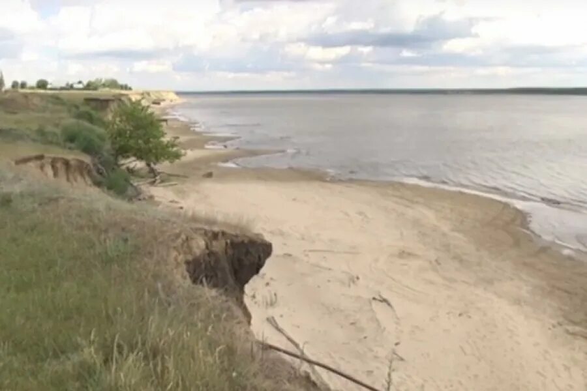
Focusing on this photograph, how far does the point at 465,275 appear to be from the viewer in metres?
15.1

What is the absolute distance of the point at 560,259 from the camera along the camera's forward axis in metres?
17.0

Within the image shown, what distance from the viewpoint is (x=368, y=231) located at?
1875 centimetres

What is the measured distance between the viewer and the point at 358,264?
1520cm

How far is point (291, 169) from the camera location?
34.7 meters

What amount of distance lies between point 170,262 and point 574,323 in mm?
8443

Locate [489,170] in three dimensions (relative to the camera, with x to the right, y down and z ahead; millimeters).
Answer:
(10345, -1325, 35062)

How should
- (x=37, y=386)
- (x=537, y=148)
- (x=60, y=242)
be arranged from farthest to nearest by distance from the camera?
(x=537, y=148) → (x=60, y=242) → (x=37, y=386)

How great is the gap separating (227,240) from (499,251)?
10114mm

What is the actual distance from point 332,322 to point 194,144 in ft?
119

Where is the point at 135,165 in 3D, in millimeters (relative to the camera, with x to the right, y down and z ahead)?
(-6708, -1286, 28172)

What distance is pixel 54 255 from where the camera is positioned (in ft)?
22.0

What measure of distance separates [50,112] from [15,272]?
29386 millimetres

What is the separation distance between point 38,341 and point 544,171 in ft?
108

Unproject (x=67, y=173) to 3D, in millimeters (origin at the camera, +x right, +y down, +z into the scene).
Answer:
(-5353, -518, 15734)

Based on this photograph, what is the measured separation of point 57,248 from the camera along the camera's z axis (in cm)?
696

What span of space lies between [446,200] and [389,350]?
1573cm

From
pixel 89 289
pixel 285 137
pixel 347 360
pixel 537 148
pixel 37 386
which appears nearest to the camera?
pixel 37 386

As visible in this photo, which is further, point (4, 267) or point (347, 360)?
point (347, 360)

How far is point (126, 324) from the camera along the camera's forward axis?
16.3 feet

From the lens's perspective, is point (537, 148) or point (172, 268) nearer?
point (172, 268)

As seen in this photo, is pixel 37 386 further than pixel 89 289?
No

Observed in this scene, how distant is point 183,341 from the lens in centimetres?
466
